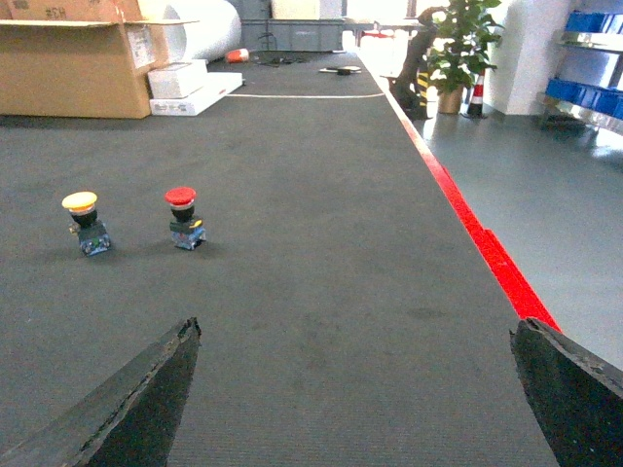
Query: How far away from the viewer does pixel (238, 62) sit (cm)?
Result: Looks like 227.1 cm.
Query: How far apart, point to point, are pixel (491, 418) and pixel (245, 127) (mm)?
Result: That's roughly 937 mm.
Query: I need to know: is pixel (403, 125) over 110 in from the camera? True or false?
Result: false
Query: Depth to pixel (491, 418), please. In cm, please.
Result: Depth: 31.8 cm.
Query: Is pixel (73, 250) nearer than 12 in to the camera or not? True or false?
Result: false
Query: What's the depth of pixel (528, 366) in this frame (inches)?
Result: About 3.7 in from the camera.
